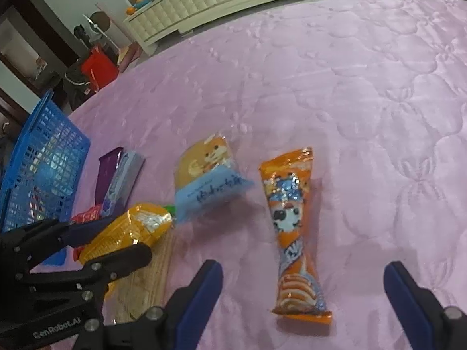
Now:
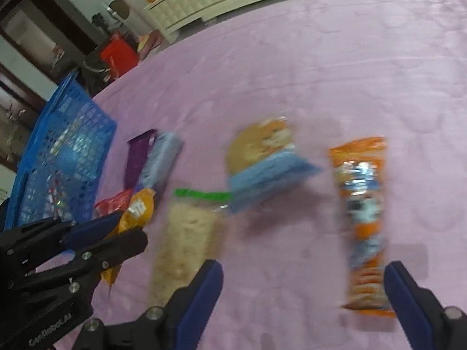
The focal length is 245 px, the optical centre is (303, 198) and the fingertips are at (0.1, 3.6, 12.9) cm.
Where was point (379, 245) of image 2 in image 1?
[297, 252]
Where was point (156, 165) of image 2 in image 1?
[120, 181]
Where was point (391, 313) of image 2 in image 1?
[323, 318]
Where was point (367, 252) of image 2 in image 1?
[288, 259]
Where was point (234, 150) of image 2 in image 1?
[182, 166]
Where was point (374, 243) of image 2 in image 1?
[294, 250]
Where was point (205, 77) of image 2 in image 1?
[167, 94]
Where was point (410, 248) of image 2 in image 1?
[339, 255]
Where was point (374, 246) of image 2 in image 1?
[293, 254]
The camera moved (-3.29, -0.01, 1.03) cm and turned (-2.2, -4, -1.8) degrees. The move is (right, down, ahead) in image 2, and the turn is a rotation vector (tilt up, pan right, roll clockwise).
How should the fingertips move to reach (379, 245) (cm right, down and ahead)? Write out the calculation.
Same point in image 1: (297, 252)
Lens distortion: small
With the camera's turn undone = (297, 252) rotated by (2.2, 4, 1.8) degrees = (313, 242)
Disparity in x = 313 − 379 = -66 px
Pixels from centre = 313 − 303 = 10 px
Depth = (focal length × move right − pixels from centre × move ahead) / disparity = (245 × (-3.29) − 10 × 1.03) / (-66) = (-806.05 − 10.3) / (-66) = -816.35 / (-66) = 12.4 cm
Right of the camera ≈ 4.0 cm
Down from the camera ≈ 2.5 cm
Offset = (right, down, depth) − fingertips = (4.0, 2.5, 12.4) − (0.1, 3.6, 12.9) = (3.9, -1.1, -0.5) cm
Between the fingers? maybe
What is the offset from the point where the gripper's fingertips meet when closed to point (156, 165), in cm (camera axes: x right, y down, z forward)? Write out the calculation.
Same point in image 1: (120, 181)
Lens distortion: too large to triangulate
Depth by eye ≈ 19.8 cm
Right of the camera ≈ -13.7 cm
Down from the camera ≈ -3.0 cm
Offset = (right, down, depth) − fingertips = (-13.7, -3.0, 19.8) − (0.1, 3.6, 12.9) = (-13.8, -6.6, 6.9) cm
Between the fingers? no
